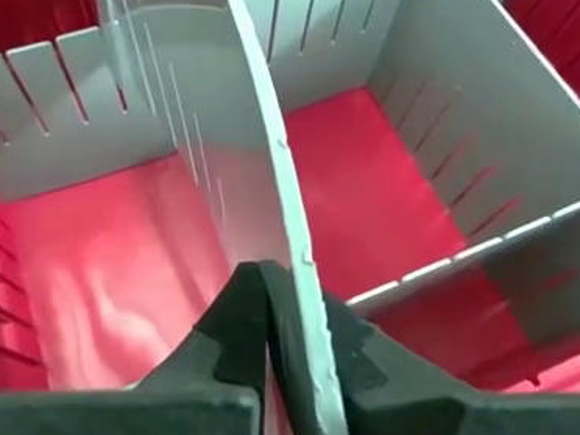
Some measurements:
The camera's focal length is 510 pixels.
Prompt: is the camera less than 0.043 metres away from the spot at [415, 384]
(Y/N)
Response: N

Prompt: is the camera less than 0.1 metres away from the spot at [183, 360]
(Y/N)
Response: Y

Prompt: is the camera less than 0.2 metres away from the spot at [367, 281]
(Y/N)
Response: N

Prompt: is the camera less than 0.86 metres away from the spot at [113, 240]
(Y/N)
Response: Y

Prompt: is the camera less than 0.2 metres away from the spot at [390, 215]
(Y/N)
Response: N

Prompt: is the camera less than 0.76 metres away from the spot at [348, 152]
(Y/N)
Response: Y

